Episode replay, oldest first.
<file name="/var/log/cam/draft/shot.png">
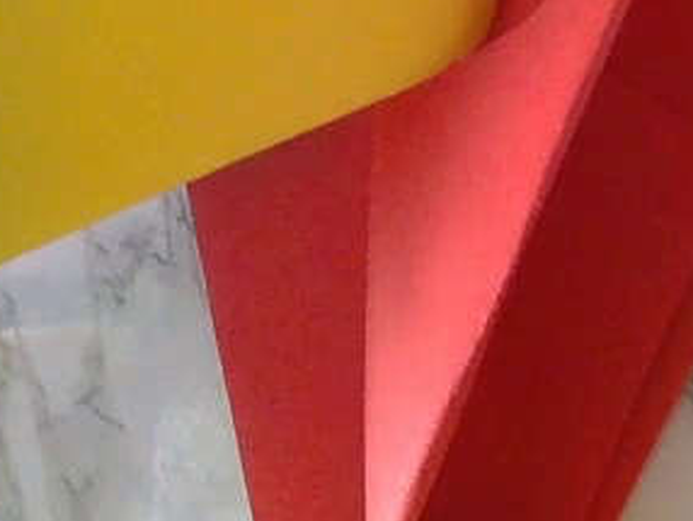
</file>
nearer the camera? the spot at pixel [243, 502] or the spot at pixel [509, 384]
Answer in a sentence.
For the spot at pixel [243, 502] versus the spot at pixel [509, 384], closer to the camera is the spot at pixel [509, 384].

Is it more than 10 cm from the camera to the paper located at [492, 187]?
No

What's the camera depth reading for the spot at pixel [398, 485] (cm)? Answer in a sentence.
Measured from the camera, the spot at pixel [398, 485] is 7.8 cm away.

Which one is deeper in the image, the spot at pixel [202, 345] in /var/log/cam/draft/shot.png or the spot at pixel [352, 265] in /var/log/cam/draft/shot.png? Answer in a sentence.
Of the spot at pixel [352, 265] in /var/log/cam/draft/shot.png and the spot at pixel [202, 345] in /var/log/cam/draft/shot.png, the one farther from the camera is the spot at pixel [202, 345] in /var/log/cam/draft/shot.png.

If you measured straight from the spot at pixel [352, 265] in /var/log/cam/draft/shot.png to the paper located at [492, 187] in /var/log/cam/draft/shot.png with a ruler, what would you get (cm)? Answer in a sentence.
Taking depth into account, the spot at pixel [352, 265] in /var/log/cam/draft/shot.png and the paper located at [492, 187] in /var/log/cam/draft/shot.png are 3.3 cm apart.

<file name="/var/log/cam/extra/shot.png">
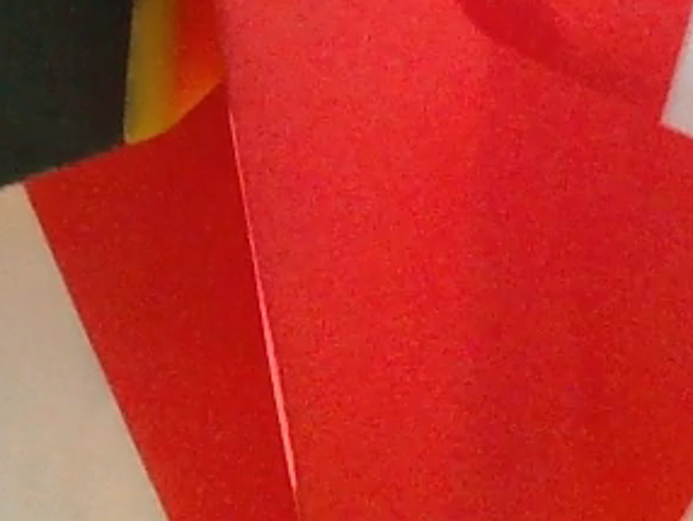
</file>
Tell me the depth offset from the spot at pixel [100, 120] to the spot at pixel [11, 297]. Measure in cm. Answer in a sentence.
Behind the spot at pixel [100, 120], at a greater camera distance, sits the spot at pixel [11, 297], by 4.7 cm.

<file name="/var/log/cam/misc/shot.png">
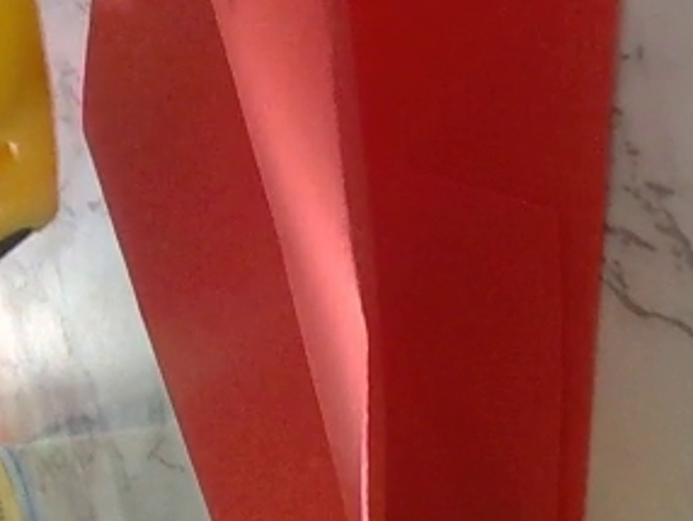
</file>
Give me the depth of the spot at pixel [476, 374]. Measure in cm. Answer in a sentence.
The spot at pixel [476, 374] is at a depth of 9.1 cm.

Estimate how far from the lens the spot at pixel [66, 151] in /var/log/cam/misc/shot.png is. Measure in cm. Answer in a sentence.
Seen from the camera, the spot at pixel [66, 151] in /var/log/cam/misc/shot.png lies at a depth of 20.4 cm.

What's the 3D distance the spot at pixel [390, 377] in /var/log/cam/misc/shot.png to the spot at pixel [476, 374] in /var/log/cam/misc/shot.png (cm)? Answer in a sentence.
The distance separating the spot at pixel [390, 377] in /var/log/cam/misc/shot.png and the spot at pixel [476, 374] in /var/log/cam/misc/shot.png is roughly 1.3 cm.

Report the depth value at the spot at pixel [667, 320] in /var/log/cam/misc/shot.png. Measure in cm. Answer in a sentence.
The z-distance from the camera to the spot at pixel [667, 320] in /var/log/cam/misc/shot.png is 7.2 cm.

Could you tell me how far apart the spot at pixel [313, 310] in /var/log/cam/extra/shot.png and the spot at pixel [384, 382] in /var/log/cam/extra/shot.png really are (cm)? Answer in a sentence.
Taking depth into account, the spot at pixel [313, 310] in /var/log/cam/extra/shot.png and the spot at pixel [384, 382] in /var/log/cam/extra/shot.png are 1.1 cm apart.

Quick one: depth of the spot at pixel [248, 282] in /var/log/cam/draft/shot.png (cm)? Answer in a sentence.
The distance from the camera to the spot at pixel [248, 282] in /var/log/cam/draft/shot.png comes out to 11.5 cm.

